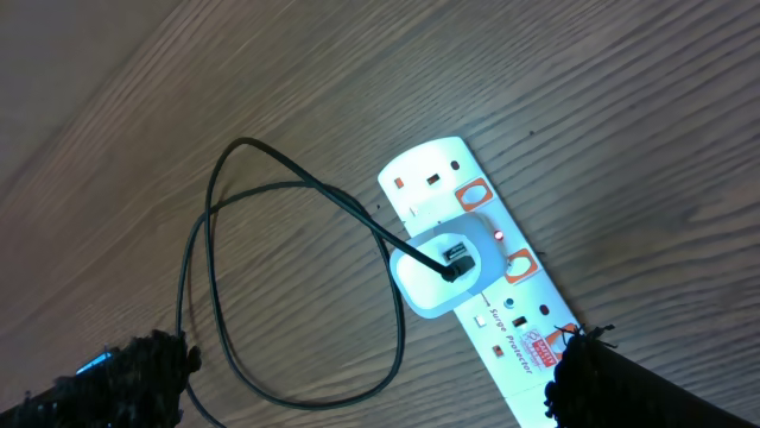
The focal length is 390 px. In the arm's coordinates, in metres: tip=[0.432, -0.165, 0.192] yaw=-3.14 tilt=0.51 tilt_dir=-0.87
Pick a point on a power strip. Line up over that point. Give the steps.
Power strip: pixel (429, 178)
Going straight down, the gripper lands at: (452, 269)
Gap right in the image: about -0.025 m
Gap up in the image: about 0.051 m
Image right, in the arm's axes = (cos(yaw), sin(yaw)) = (cos(-3.14), sin(-3.14)) = (-1.000, -0.002)
Image up, in the arm's axes = (-sin(yaw), cos(yaw)) = (0.002, -1.000)
Move = gap right * image right + gap up * image up = -0.025 * (-1.000, -0.002) + 0.051 * (0.002, -1.000) = (0.025, -0.051) m
New position = tip + move = (0.432, -0.165) + (0.025, -0.051) = (0.457, -0.216) m
Length of the move = sqrt(0.025^2 + (-0.051)^2) = 0.057 m
Already lined up (within 0.02 m)? 0.057 >= 0.02, so no
